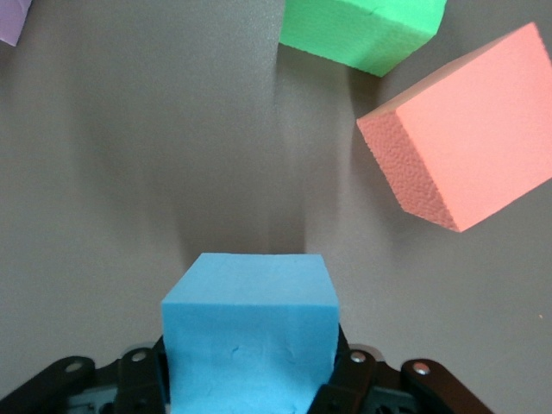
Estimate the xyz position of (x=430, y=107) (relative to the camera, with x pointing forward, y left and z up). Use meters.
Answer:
(0.132, -0.060, 0.041)

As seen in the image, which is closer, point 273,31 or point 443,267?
point 273,31

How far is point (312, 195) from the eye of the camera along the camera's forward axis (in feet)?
0.638

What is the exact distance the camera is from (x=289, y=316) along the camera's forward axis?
110mm

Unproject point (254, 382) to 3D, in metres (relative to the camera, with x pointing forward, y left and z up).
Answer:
(0.113, 0.008, -0.059)

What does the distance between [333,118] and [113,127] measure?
122 millimetres

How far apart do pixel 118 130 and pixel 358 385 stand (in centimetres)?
17.1

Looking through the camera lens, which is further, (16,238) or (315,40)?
(16,238)

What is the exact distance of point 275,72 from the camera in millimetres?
183

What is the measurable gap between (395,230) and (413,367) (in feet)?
0.359

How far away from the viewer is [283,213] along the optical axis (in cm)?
19.5

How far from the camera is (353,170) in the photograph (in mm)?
194

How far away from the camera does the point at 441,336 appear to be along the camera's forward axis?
0.699 feet

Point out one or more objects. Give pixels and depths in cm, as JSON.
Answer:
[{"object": "blue block", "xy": [249, 329], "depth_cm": 11.1}]

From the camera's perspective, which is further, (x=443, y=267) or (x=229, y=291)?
(x=443, y=267)

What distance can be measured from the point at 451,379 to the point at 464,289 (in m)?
0.132

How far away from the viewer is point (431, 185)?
0.460 feet

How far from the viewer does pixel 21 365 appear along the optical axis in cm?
20.2
